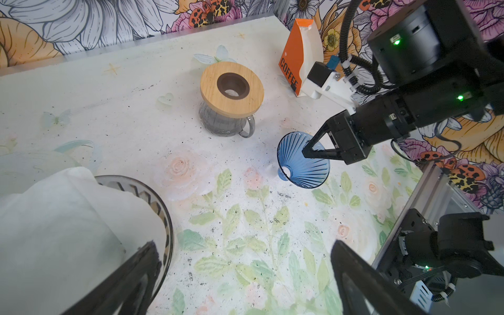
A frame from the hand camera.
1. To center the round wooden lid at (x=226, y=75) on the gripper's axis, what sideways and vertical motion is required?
3.2 cm to the left, then 5.7 cm up.
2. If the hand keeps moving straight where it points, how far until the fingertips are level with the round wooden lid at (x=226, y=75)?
29.8 cm.
